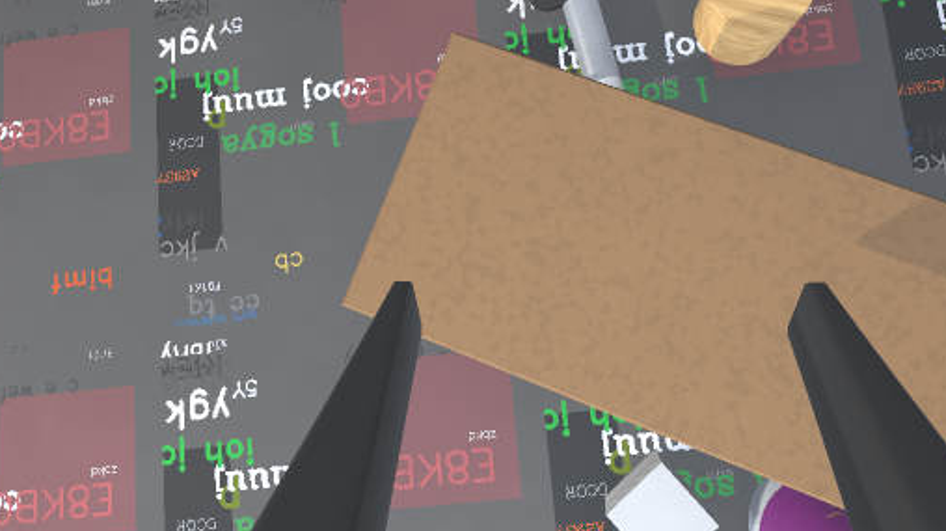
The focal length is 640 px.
### left or right of the jaws: the box located at (710,269)
right

### do i go right to grab the block located at (660,513)? Return a boolean.
true

### Teleop check — nudging the hand 3.5 inches forward, would it still be short of the box located at (710,269)? Return a boolean.
false

### Is the gripper's aim off the battery located at (591,40) by no more than 2 inches? Return a boolean.
true

### Looking down the gripper's axis, how far ahead of the tips is the block located at (660,513)?
0.7 inches

### how far ahead of the gripper tips is the battery located at (591,40) along its axis
6.0 inches

